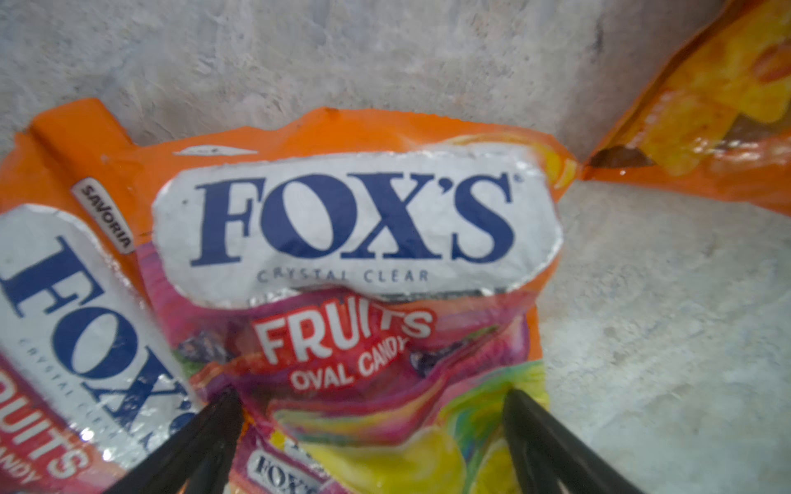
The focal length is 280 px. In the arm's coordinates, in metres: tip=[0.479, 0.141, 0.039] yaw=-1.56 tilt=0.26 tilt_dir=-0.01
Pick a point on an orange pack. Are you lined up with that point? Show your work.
Orange pack: pixel (701, 139)
Where the gripper would land: (371, 363)
Offset right in the picture ≈ 0.095 m
Offset up in the picture ≈ 0.080 m
Picture right, in the arm's axes = (cos(yaw), sin(yaw)) = (cos(-1.56), sin(-1.56)) = (0.011, -1.000)
Picture up, in the arm's axes = (-sin(yaw), cos(yaw)) = (1.000, 0.011)
Move = offset right * picture right + offset up * picture up = 0.095 * (0.011, -1.000) + 0.080 * (1.000, 0.011) = (0.081, -0.094) m
Goal = tip + move = (0.479, 0.141) + (0.081, -0.094) = (0.560, 0.047) m
Length of the move = sqrt(0.081^2 + (-0.094)^2) = 0.124 m
Lined up (within 0.02 m)? 0.124 >= 0.02, so no
